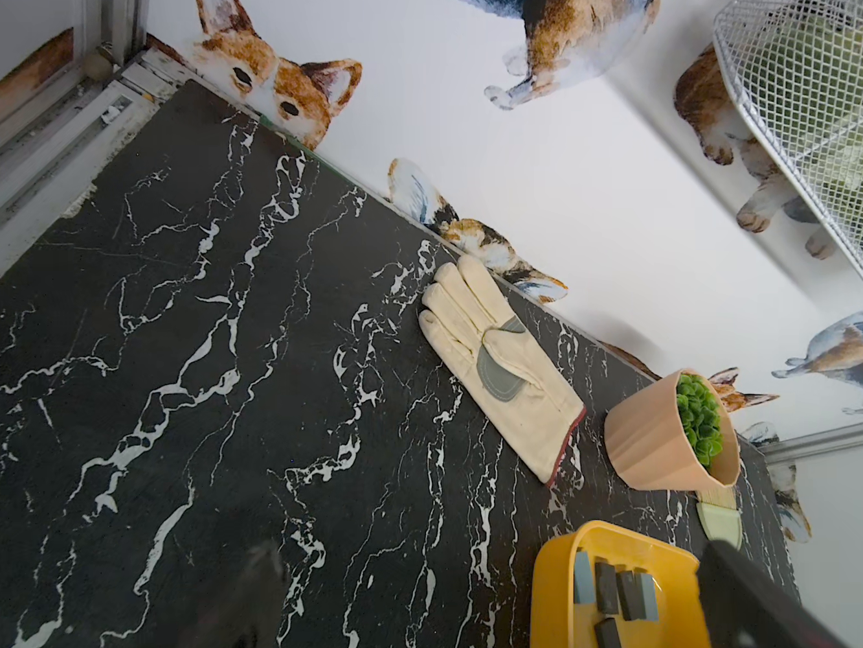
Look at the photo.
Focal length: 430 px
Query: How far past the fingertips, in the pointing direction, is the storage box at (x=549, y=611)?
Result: Around 170 mm
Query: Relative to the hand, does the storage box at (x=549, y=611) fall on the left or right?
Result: Right
